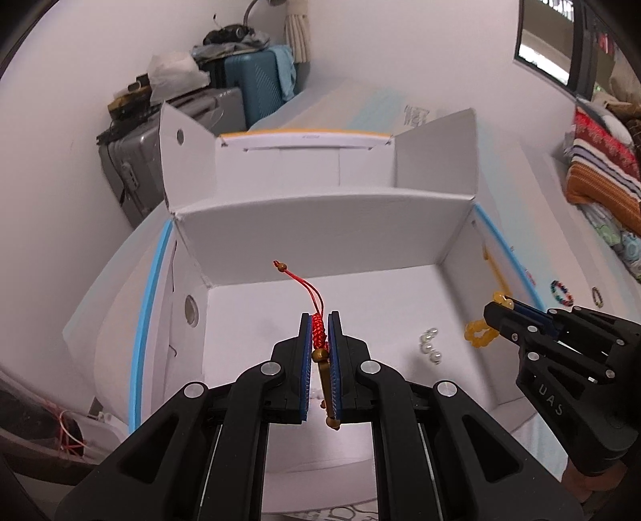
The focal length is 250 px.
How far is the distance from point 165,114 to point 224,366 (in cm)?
27.0

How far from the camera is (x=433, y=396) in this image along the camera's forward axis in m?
0.064

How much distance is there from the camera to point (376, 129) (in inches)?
27.27

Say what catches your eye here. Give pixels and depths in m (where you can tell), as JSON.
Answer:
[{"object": "open white box", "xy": [320, 224], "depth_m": 0.248}, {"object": "red cord bracelet", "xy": [318, 332]}, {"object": "yellow bead bracelet", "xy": [478, 332]}]

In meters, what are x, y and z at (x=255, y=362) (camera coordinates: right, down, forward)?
(-0.067, 0.105, 0.239)

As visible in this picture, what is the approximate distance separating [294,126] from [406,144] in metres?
0.368

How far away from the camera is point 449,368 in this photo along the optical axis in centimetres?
23.8

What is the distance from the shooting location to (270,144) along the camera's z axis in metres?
0.401

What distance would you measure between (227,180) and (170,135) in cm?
21.2

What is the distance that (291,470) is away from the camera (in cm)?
17.1

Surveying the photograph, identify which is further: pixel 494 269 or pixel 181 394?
pixel 494 269

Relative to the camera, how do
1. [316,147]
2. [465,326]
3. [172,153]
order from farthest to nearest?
1. [316,147]
2. [465,326]
3. [172,153]

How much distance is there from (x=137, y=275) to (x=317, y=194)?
0.960 feet

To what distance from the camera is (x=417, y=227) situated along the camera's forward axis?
273 mm

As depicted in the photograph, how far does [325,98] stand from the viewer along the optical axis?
80.2 cm

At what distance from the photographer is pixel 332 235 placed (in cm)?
26.2

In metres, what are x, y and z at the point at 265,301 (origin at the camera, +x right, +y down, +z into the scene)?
(-0.064, 0.045, 0.286)

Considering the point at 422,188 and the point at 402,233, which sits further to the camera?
the point at 422,188
